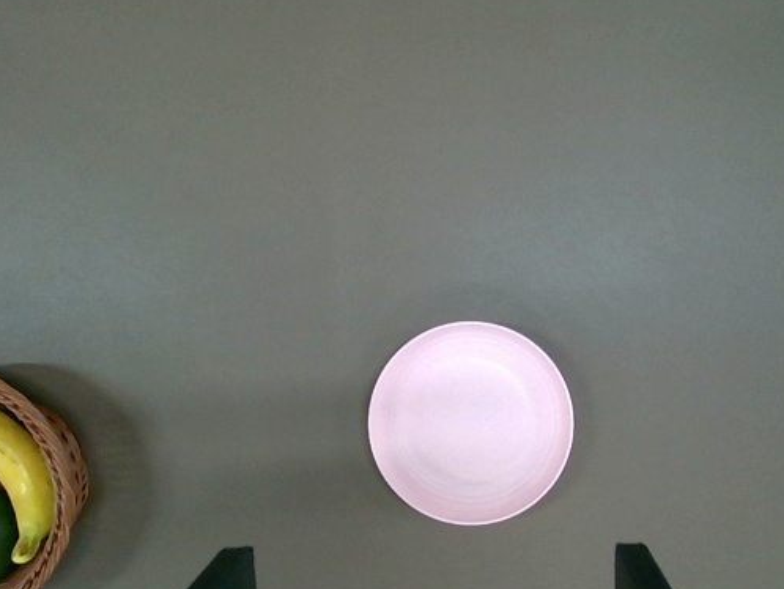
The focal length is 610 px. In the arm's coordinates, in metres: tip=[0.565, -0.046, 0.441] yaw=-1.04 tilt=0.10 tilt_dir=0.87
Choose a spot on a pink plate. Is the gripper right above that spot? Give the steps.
Pink plate: at (469, 418)
Where the gripper would land: (476, 385)
Offset right in the image ~ -0.007 m
Offset up in the image ~ -0.032 m
Image right, in the arm's axes = (cos(yaw), sin(yaw)) = (cos(-1.04), sin(-1.04)) = (0.506, -0.862)
Image up, in the arm's axes = (-sin(yaw), cos(yaw)) = (0.862, 0.506)
Move = offset right * image right + offset up * image up = -0.007 * (0.506, -0.862) + (-0.032) * (0.862, 0.506) = (-0.031, -0.010) m
Goal = tip + move = (0.565, -0.046) + (-0.031, -0.010) = (0.534, -0.056) m
Length of the move = sqrt((-0.031)**2 + (-0.010)**2) = 0.033 m
Lined up (within 0.02 m)? 0.033 >= 0.02, so no
